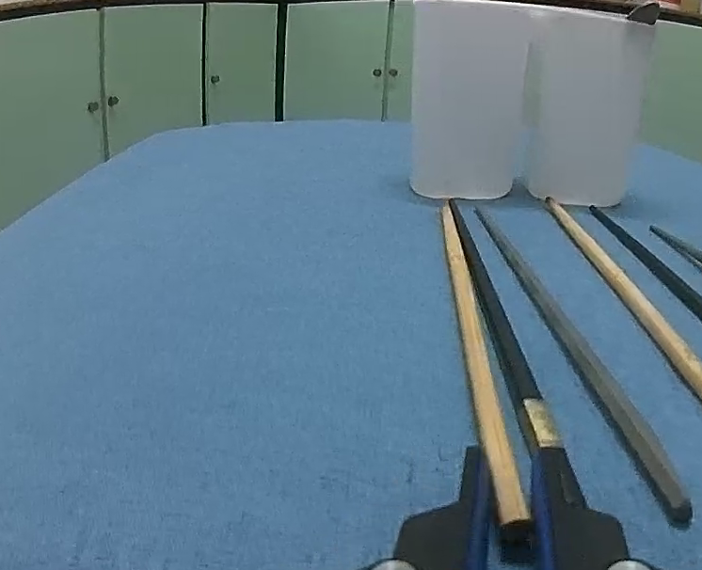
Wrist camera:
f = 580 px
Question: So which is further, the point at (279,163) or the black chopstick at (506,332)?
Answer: The point at (279,163) sits farther back.

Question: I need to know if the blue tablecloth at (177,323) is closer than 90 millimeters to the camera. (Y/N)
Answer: N

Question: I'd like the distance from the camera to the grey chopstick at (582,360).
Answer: Roughly 16.8 centimeters.

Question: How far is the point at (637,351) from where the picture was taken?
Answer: About 17.9 centimeters.

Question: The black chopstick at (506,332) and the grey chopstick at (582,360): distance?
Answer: Straight line: 2.9 centimeters.

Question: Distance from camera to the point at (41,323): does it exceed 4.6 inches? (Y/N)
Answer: Y

